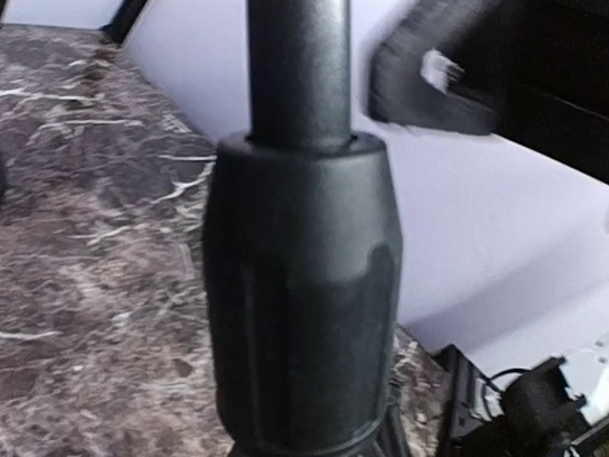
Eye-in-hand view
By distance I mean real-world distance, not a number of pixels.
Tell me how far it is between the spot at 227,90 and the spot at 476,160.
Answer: Close to 0.366 metres.
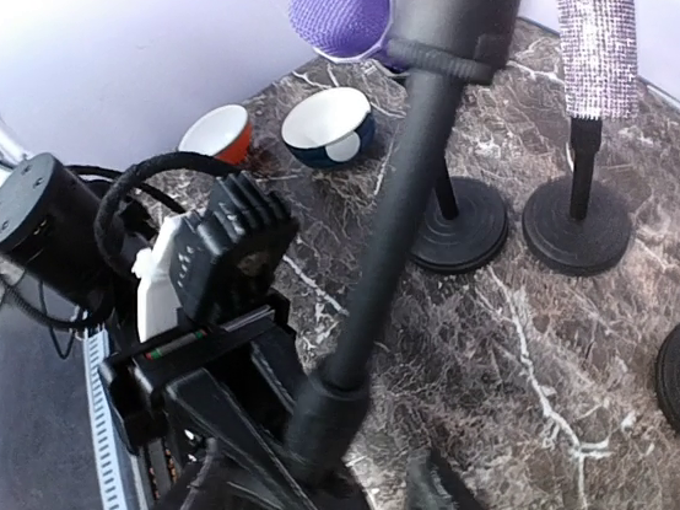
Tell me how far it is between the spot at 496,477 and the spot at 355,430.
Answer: Close to 0.231 metres.
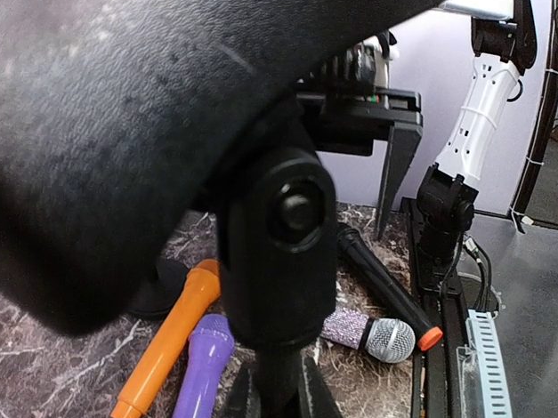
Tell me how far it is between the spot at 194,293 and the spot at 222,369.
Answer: Close to 0.104 metres.
